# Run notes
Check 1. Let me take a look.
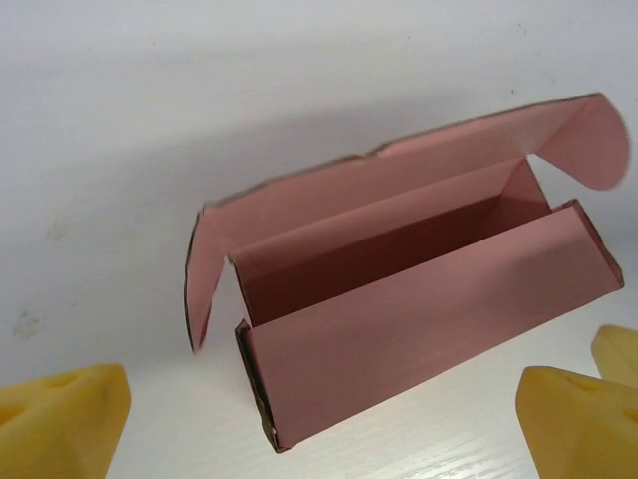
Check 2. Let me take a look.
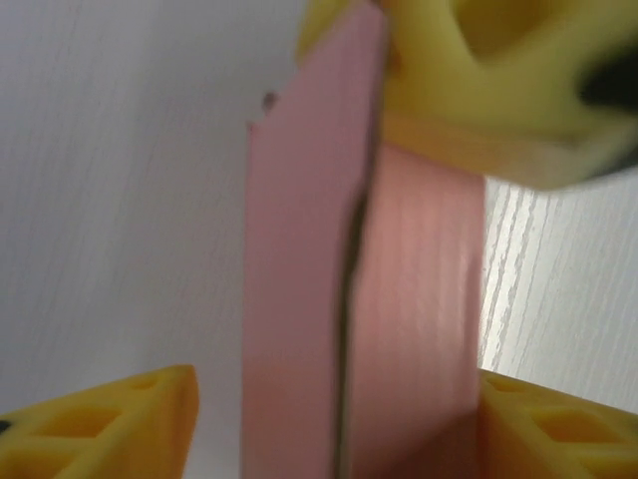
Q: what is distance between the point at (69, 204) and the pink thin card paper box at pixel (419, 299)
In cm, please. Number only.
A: 16.3
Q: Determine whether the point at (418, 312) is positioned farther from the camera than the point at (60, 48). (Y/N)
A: N
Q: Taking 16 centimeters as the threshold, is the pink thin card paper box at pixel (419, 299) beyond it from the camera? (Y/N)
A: N
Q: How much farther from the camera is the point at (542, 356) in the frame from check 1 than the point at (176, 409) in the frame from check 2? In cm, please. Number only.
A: 16.2
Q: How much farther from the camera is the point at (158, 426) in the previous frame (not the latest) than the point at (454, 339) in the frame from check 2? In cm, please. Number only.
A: 12.6
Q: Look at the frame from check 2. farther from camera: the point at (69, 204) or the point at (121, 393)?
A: point at (69, 204)
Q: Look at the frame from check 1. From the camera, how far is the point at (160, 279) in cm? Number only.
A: 22.2
